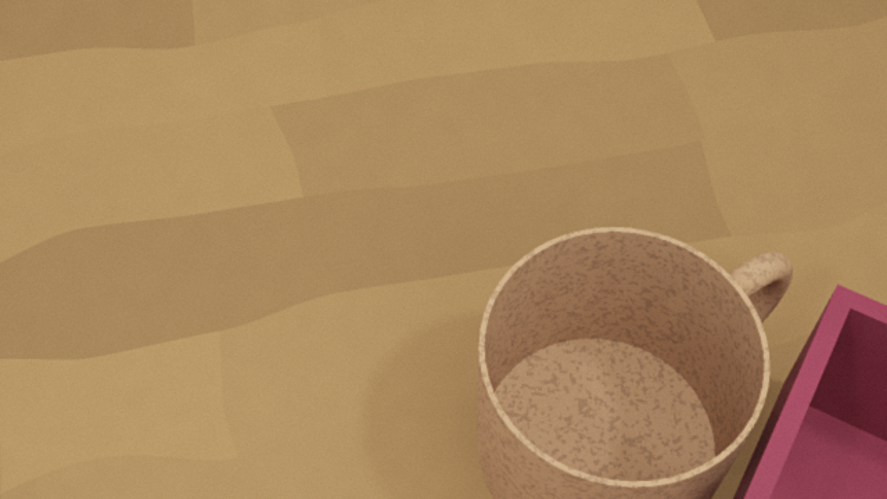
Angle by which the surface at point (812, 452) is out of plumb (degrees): 90
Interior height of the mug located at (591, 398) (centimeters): 7.0
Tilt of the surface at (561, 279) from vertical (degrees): 1
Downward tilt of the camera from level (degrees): 58
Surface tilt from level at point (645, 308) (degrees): 89
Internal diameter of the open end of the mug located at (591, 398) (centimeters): 8.3
